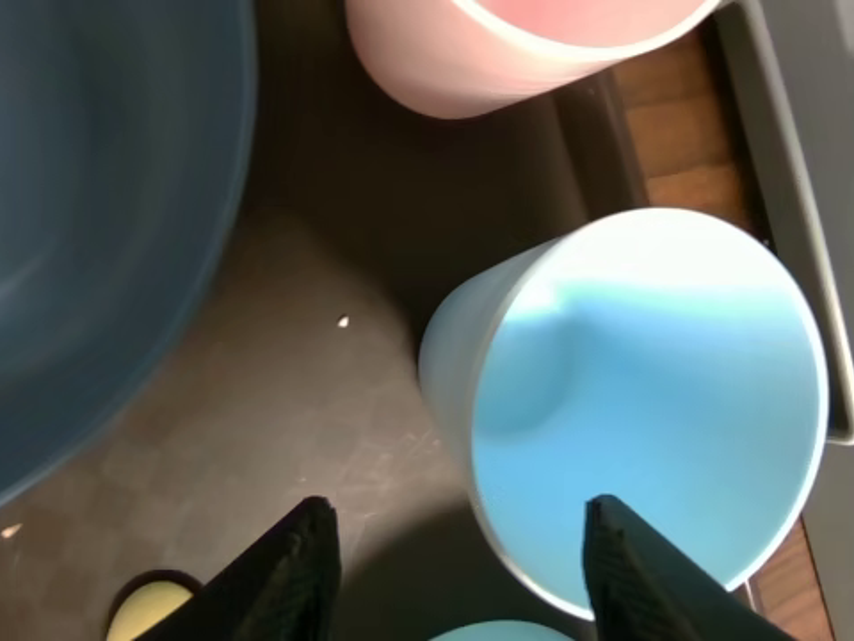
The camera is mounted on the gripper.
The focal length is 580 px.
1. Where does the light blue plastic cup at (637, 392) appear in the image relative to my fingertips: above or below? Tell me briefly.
The light blue plastic cup at (637, 392) appears above the fingertips in the image.
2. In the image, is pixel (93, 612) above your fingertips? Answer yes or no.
No.
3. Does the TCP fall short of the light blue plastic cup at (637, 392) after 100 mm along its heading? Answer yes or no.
no
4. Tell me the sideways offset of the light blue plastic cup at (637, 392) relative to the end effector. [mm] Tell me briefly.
49 mm to the right, approximately.
